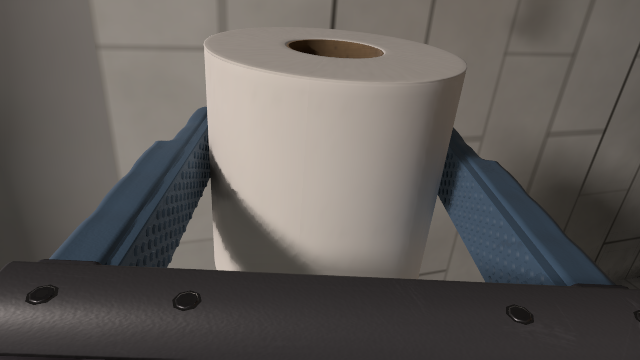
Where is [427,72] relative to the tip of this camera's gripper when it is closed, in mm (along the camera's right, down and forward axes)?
(33, -14, -71)

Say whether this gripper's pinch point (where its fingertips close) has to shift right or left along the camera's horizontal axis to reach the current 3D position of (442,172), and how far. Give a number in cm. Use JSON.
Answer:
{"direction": "right", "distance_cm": 4.7}

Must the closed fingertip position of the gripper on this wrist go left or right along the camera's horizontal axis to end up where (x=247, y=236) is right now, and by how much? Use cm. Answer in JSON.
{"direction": "left", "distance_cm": 2.9}

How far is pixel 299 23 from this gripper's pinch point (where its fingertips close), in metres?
0.204

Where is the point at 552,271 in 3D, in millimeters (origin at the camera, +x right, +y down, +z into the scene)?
(58, 23, 104)

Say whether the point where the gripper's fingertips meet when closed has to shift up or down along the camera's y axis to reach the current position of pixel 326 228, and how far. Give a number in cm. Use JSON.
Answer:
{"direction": "down", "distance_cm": 3.8}

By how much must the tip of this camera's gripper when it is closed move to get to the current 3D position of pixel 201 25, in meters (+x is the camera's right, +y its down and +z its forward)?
(-0.101, -0.108, 0.140)

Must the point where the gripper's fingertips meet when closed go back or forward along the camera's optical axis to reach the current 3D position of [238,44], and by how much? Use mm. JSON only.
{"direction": "back", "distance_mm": 52}

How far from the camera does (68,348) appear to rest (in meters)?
0.061

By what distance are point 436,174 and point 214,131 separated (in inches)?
3.31

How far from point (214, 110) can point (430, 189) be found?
0.277 feet

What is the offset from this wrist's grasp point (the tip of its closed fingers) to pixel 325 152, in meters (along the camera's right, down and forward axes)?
(-0.001, 0.013, -0.079)

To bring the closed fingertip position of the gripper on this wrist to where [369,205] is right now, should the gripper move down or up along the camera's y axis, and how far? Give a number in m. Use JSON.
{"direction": "down", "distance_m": 0.030}

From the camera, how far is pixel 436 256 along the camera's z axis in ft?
1.868

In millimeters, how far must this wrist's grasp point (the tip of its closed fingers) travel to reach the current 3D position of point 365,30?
225

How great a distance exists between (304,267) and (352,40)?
10.3cm

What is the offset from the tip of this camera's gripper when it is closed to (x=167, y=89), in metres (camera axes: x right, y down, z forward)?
(-0.135, -0.058, 0.155)

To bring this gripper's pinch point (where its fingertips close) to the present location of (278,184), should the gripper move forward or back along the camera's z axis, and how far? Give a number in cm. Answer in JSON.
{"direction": "back", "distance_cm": 7.0}

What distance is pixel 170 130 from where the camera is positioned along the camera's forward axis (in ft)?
1.245

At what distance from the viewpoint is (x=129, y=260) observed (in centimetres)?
10.0
